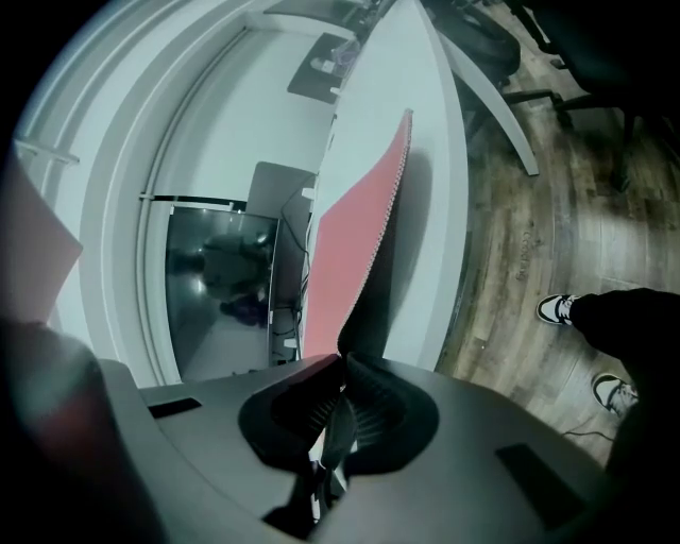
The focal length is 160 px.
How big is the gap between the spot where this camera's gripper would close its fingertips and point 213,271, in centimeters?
48.9

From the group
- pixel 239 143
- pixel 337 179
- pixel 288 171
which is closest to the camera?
pixel 337 179

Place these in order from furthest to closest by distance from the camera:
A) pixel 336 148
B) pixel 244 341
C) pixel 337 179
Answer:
pixel 244 341 → pixel 336 148 → pixel 337 179

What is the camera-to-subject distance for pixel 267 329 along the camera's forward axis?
49.5 cm

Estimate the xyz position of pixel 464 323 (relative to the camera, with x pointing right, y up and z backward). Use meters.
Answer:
(0.625, -0.253, -0.688)

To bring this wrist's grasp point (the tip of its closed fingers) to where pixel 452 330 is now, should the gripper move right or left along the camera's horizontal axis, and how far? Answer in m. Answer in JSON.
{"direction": "right", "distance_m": 0.601}

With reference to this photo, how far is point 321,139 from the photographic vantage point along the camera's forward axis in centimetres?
84.6

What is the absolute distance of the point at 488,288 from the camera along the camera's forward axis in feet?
1.975

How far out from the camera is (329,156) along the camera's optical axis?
482mm

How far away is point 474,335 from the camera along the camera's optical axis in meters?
0.629

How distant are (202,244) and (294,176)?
0.414m

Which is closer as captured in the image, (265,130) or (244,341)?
(244,341)

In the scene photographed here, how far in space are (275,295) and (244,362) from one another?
270 mm

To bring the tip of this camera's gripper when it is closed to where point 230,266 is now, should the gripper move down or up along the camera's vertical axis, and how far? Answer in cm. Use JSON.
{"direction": "up", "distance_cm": 7.6}

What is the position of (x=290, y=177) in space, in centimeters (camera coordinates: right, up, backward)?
(-20.0, 37.5, -56.3)

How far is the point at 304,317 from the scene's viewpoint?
21.39 inches

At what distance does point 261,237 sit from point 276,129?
84.4cm

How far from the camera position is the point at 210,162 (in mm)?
668

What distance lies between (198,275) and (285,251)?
311 millimetres

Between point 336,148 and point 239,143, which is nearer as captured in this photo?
point 336,148

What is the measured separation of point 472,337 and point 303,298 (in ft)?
2.671

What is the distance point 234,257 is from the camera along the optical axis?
16.92 inches

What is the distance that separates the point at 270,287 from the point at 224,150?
91.1 cm

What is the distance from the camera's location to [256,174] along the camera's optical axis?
518 millimetres

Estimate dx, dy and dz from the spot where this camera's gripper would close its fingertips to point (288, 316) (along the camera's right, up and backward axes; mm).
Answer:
(-201, -112, -497)

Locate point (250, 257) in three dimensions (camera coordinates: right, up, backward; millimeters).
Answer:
(-276, 48, -448)
